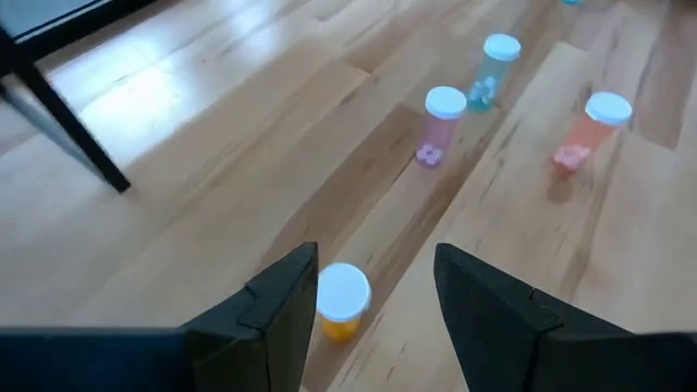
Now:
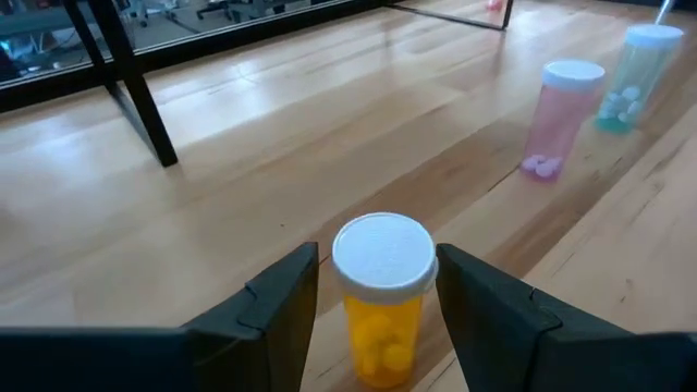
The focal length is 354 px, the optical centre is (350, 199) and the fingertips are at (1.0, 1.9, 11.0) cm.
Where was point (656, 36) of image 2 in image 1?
[503, 51]
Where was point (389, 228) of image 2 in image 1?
[337, 275]
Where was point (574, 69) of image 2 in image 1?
[447, 101]
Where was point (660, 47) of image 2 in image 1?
[507, 59]
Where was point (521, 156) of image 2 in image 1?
[415, 146]
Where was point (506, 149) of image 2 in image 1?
[405, 139]
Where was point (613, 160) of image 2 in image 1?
[477, 141]
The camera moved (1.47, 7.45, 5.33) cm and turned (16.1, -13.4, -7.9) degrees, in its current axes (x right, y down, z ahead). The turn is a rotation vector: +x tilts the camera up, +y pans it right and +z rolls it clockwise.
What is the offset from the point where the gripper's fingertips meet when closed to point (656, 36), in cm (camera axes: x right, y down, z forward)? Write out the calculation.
In image 1: (503, 51)
Lens distortion: small
With the camera's turn undone = (503, 51) rotated by (-16.1, 13.4, 7.9) degrees = (613, 175)
Shift in y = 175 − 36 = 139 px
Pixels from centre = 175 − 199 = -24 px
Depth = (focal length × move down − pixels from centre × move ahead) ÷ shift = (354 × 7.45 − (-24) × 5.33) ÷ 139 = (2637.3 − (-127.92)) ÷ 139 = 2765.22 ÷ 139 = 19.9 cm
Right of the camera ≈ 17.4 cm
Down from the camera ≈ -9.3 cm
Offset = (right, down, depth) − fingertips = (17.4, -9.3, 19.9) − (1.0, 1.9, 11.0) = (16.4, -11.2, 8.9) cm
Between the fingers? no
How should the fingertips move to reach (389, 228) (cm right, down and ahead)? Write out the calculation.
In image 1: (337, 275)
Lens distortion: small
With the camera's turn undone = (337, 275) rotated by (-16.1, 13.4, 7.9) degrees = (405, 395)
Shift in y = 395 − 228 = 167 px
Pixels from centre = 395 − 199 = 196 px
Depth = (focal length × move down − pixels from centre × move ahead) ÷ shift = (354 × 7.45 − 196 × 5.33) ÷ 167 = (2637.3 − 1044.68) ÷ 167 = 1592.62 ÷ 167 = 9.5 cm
Right of the camera = (x − centre x) × depth ÷ focal length = (389 − 350) × 9.5 ÷ 354 = 1.0 cm
Down from the camera = (y − centre y) × depth ÷ focal length = (228 − 199) × 9.5 ÷ 354 = 0.8 cm
Offset = (right, down, depth) − fingertips = (1.0, 0.8, 9.5) − (1.0, 1.9, 11.0) = (0.0, -1.1, -1.5) cm
Between the fingers? maybe
